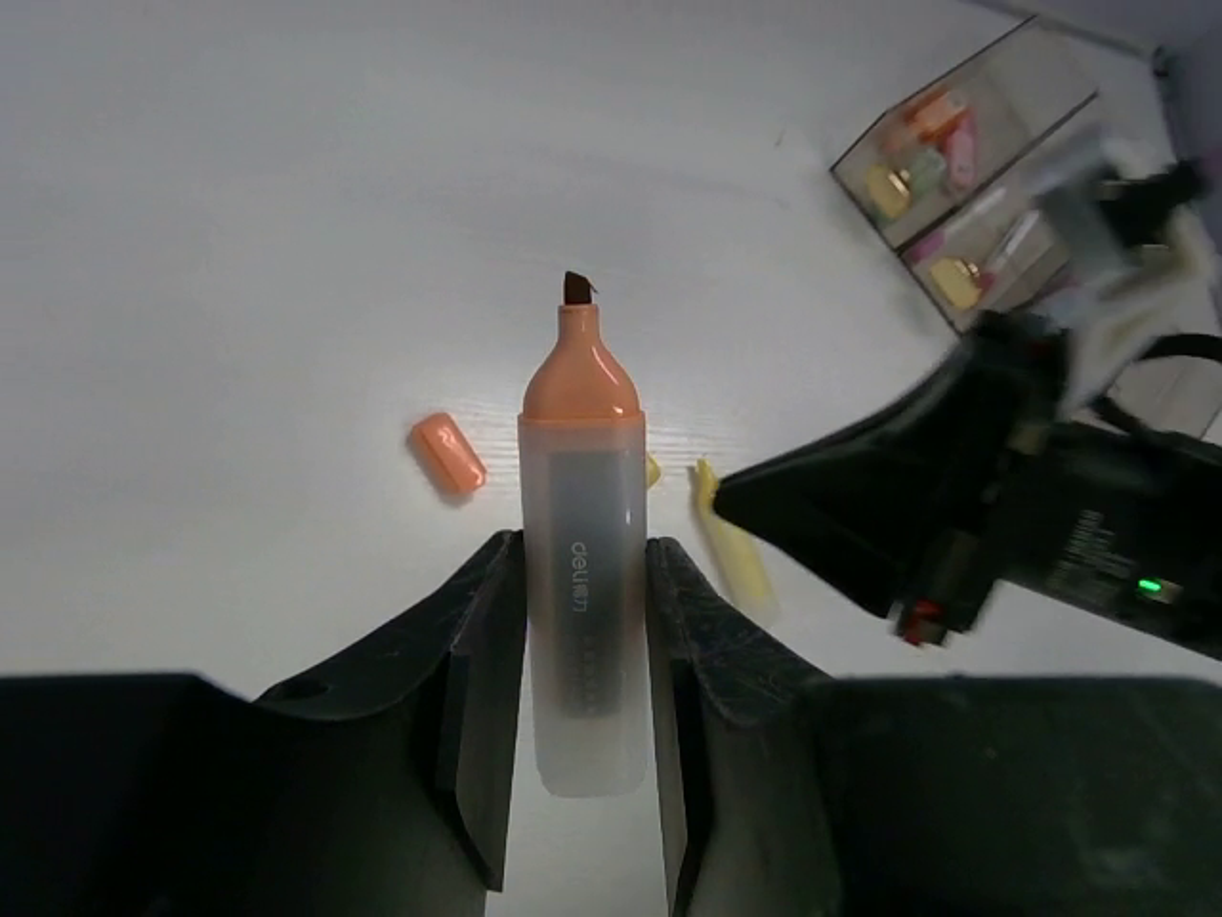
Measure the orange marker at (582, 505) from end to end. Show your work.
Real span: about 10.5 cm
Opposite edges: (582, 277), (582, 795)
Apparent span = 795 - 277 = 518 px
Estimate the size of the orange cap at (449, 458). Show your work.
Real span: about 4.2 cm
Opposite edges: (424, 419), (470, 491)
Apparent span = sqrt((470 - 424)^2 + (491 - 419)^2) = 85 px
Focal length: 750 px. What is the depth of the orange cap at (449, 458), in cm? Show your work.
Depth = focal length * real span / apparent span = 750 * 4.2 / 85 = 37.1 cm
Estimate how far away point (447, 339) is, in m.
0.399
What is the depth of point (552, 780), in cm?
15.5
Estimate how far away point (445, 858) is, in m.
0.077
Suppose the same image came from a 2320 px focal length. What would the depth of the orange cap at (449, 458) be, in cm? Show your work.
Depth = focal length * real span / apparent span = 2320 * 4.2 / 85 = 114.6 cm
